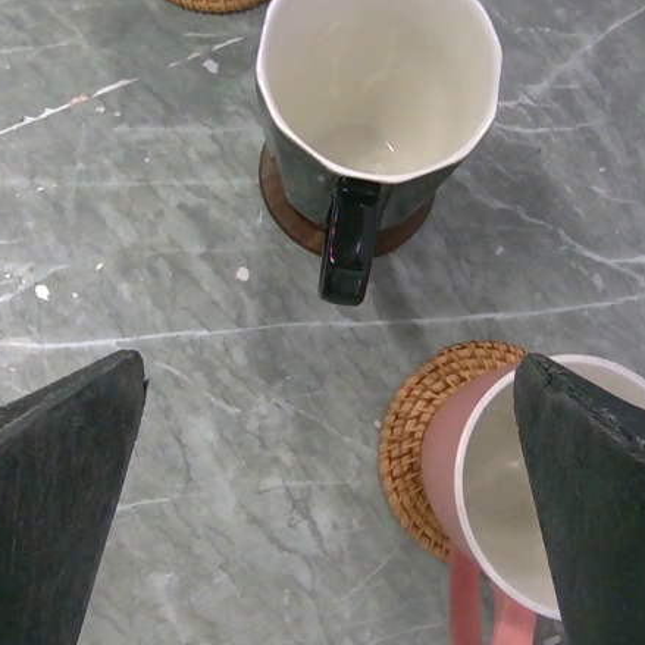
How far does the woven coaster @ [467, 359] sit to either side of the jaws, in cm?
6.2 centimetres right
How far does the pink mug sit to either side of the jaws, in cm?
7.1 centimetres right
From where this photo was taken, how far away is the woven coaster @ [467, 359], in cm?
31.3 centimetres
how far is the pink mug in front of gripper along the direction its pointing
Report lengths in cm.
3.1 centimetres
